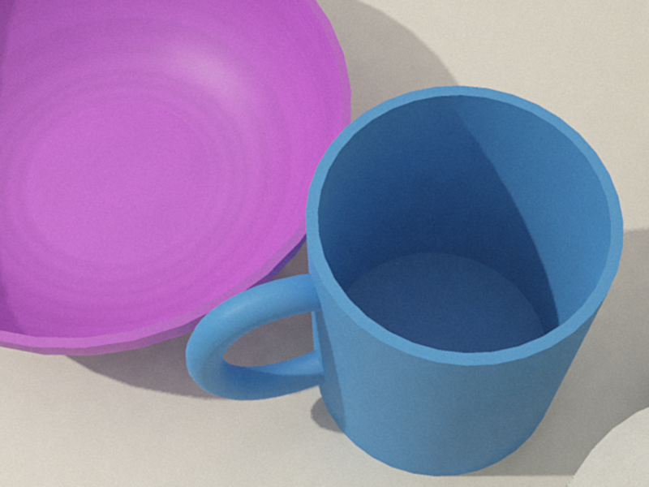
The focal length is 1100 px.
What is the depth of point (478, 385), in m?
0.265
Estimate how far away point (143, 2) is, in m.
0.397
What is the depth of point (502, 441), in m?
0.317
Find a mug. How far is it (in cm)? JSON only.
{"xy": [437, 269], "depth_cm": 36.5}
